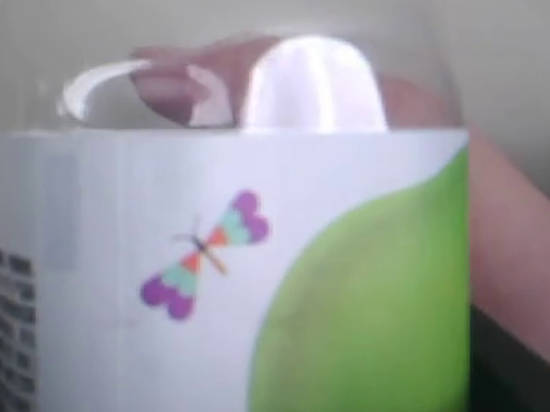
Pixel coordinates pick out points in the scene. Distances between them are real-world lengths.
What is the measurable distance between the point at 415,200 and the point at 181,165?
0.026 meters

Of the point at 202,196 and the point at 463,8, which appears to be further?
the point at 463,8

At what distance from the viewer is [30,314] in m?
0.079

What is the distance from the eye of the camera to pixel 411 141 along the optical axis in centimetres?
8.0

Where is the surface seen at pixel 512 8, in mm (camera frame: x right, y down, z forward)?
(66, -55, 207)

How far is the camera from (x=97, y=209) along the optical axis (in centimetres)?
7.3

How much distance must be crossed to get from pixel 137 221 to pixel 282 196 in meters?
0.015

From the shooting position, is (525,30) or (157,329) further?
(525,30)

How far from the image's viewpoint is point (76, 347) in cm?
7.6

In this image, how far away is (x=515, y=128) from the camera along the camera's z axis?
21.2cm

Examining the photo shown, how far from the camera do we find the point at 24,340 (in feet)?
0.264

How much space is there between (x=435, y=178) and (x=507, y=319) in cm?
4.9

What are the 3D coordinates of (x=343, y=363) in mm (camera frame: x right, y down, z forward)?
(7, 16, 78)

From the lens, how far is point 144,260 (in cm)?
7.3

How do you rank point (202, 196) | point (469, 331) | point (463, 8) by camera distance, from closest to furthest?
1. point (202, 196)
2. point (469, 331)
3. point (463, 8)

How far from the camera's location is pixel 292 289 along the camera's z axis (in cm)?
7.5

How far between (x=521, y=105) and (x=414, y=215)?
145 millimetres

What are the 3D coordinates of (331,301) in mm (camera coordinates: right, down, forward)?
(6, 10, 77)

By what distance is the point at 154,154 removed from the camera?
0.072 metres

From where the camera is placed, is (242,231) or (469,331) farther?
(469,331)

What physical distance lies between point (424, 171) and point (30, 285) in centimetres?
4.5

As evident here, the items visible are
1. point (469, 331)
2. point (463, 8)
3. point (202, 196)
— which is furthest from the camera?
point (463, 8)
